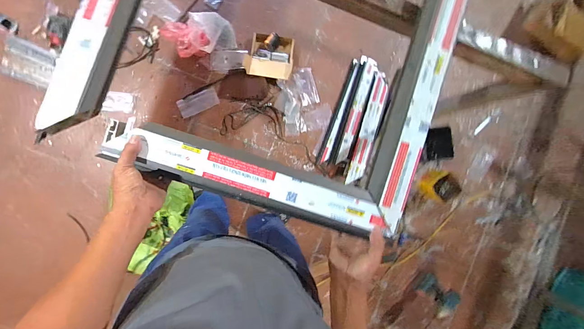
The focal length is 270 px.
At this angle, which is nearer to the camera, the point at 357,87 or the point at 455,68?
the point at 455,68

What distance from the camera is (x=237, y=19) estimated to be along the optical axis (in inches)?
53.52

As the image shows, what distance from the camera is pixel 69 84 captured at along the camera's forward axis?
44.8cm

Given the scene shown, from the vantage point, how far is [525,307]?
163.3 centimetres

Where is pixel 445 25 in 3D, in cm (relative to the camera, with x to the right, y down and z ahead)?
(27.7, -24.9, 49.6)

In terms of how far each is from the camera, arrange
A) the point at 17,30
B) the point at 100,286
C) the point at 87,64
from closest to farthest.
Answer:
the point at 100,286 → the point at 87,64 → the point at 17,30

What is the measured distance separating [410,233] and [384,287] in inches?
12.30

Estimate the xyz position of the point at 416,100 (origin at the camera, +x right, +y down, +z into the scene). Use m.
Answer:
(0.222, -0.115, 0.491)

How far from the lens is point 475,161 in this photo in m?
1.411

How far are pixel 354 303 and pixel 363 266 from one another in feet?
0.203

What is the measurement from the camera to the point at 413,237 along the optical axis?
149.0cm

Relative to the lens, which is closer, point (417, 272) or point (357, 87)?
point (357, 87)

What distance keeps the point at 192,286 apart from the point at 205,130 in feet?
3.480

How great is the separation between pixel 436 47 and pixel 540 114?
1299 millimetres

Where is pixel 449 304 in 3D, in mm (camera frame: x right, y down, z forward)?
(702, 626, 1228)

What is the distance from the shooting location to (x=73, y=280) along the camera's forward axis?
0.348m

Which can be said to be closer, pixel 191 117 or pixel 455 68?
pixel 455 68

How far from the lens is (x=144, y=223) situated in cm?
43.2

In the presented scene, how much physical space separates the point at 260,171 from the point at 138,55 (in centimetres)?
115.1

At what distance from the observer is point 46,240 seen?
1.283 metres

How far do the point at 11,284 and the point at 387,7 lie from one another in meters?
1.857

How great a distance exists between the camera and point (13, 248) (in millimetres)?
1278

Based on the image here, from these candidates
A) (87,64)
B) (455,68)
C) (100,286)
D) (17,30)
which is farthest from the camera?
(17,30)
